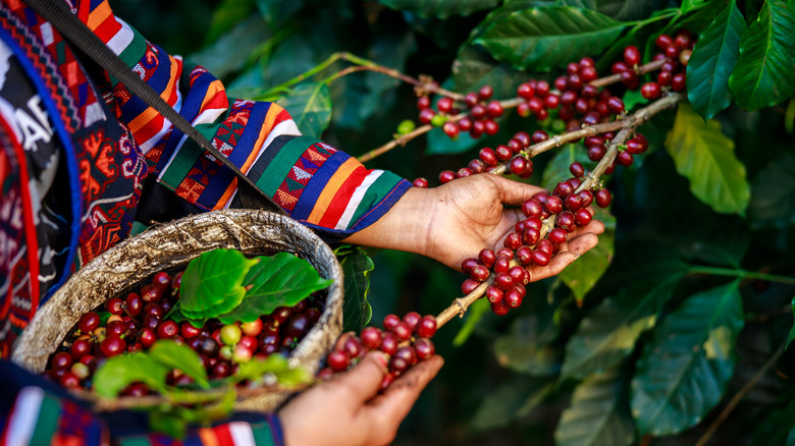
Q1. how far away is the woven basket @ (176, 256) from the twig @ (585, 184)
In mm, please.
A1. 335

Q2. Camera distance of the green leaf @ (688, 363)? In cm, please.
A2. 66.2

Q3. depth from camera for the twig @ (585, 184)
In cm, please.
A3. 53.9

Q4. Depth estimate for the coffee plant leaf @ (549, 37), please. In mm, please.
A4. 636

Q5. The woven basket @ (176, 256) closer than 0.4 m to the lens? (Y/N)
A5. N

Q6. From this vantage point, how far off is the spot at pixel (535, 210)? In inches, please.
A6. 20.9

